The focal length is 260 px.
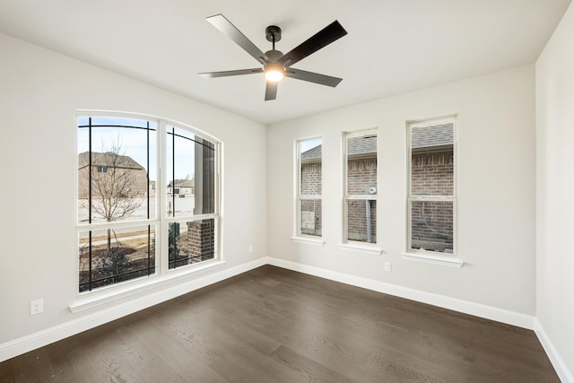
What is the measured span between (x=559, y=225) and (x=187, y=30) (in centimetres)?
341

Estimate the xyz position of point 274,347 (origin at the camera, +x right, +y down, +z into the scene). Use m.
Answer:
(-0.11, 1.43, 2.35)

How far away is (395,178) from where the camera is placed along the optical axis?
3.48m

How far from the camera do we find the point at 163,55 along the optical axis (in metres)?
2.48

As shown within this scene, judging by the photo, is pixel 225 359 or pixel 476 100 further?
pixel 476 100

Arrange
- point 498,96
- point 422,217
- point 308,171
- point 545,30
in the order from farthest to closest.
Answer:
point 308,171 > point 422,217 > point 498,96 > point 545,30

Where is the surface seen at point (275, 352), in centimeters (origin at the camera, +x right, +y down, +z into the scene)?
(-10, 143, 228)

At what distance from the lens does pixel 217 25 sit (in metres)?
1.59

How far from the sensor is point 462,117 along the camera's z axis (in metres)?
3.01

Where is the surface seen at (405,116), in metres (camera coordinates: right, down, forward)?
(1.58, -1.00, 3.40)

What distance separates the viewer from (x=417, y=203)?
3.43 metres

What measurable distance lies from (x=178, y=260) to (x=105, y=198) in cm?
128

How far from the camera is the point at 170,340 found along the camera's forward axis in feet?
7.99

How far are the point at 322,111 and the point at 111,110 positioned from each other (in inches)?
114

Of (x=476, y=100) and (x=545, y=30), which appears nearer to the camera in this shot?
(x=545, y=30)

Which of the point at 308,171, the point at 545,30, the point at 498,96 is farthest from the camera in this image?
the point at 308,171

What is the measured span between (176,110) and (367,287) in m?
3.64

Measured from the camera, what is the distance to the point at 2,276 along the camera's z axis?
85.0 inches

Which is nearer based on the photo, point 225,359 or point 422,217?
point 225,359

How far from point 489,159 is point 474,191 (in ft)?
1.26

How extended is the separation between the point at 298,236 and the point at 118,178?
286cm

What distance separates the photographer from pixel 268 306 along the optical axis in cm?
317

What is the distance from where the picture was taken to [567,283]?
1887 mm
